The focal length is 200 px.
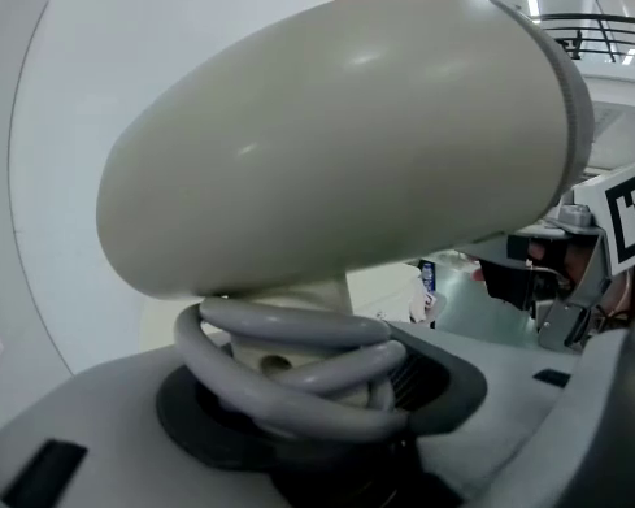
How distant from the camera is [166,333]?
17.08 inches

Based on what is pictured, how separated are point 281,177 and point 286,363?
0.071 m

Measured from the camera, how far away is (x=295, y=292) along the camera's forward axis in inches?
3.15

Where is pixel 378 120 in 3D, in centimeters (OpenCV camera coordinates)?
(1.4, -3.1, 3.8)

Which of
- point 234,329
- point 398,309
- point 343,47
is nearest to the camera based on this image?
point 343,47

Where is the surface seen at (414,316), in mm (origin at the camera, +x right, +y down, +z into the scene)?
(505, 337, 958)

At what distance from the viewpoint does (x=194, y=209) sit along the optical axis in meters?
0.053

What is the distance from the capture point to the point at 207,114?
41mm

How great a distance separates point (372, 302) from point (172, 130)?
2.263 feet

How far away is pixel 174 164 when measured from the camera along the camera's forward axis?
0.047 metres

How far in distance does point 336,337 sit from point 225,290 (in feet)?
0.158

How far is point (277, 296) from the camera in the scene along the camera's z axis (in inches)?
3.15

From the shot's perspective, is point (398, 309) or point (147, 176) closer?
point (147, 176)

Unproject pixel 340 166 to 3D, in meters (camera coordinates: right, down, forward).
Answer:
(0.006, -0.022, 0.045)

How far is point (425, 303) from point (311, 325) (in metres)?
1.151

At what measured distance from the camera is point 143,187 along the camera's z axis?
0.051m

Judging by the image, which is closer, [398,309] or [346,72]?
[346,72]

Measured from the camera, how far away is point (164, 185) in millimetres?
50

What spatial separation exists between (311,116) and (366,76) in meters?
0.016

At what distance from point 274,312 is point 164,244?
0.047 m

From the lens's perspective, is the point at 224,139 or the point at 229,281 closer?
the point at 224,139

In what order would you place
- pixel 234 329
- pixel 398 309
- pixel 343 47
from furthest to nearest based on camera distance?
pixel 398 309 → pixel 234 329 → pixel 343 47

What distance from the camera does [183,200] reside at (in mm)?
52
